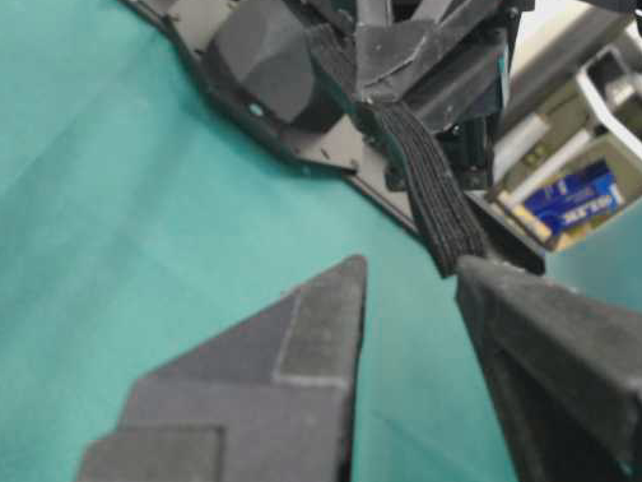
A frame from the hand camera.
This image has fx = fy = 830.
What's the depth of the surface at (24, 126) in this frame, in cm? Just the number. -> 45.0
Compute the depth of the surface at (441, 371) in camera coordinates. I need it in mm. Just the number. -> 600
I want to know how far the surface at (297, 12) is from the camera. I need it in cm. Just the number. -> 62.4
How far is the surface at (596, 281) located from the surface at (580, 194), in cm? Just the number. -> 227.8
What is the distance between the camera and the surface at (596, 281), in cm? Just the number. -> 85.8
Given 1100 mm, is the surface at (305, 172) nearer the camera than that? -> yes
